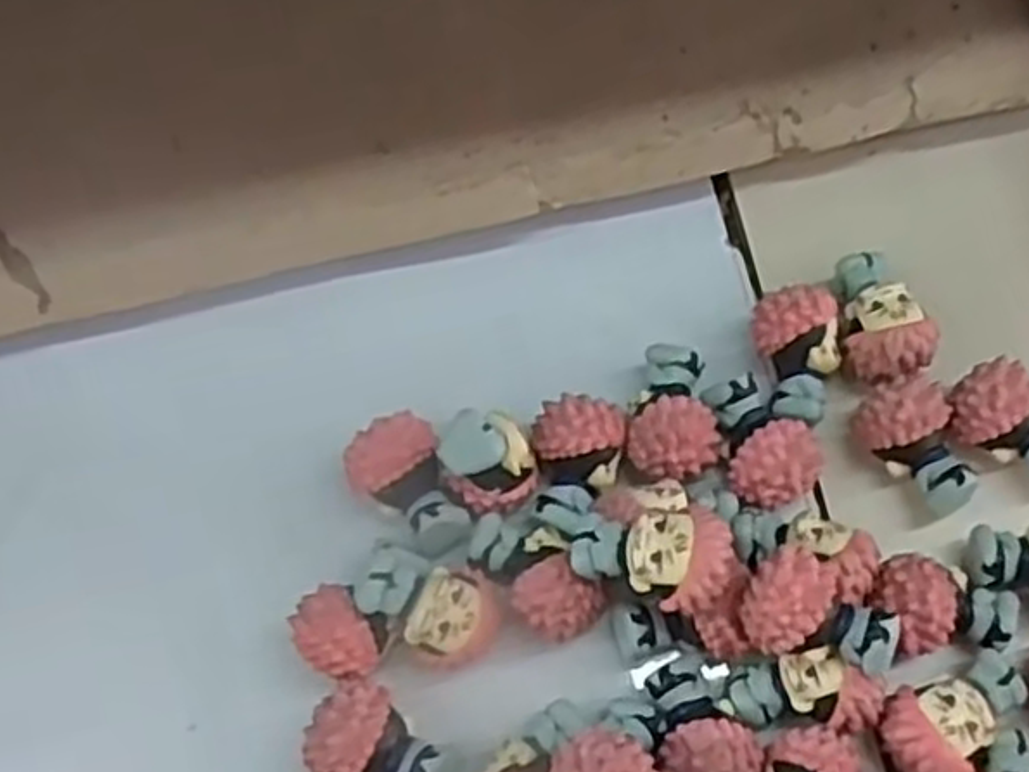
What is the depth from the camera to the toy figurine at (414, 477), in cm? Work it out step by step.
Edge pixels: (375, 418), (435, 557)
Actual span across the line of sight ≈ 3.1 cm
Apparent span = √((435 - 375)² + (557 - 418)²) = 151 px
Focal length ≈ 1120 px
Distance from the camera = focal length × actual span / apparent span = 1120 × 3.1 / 151 = 23.0 cm
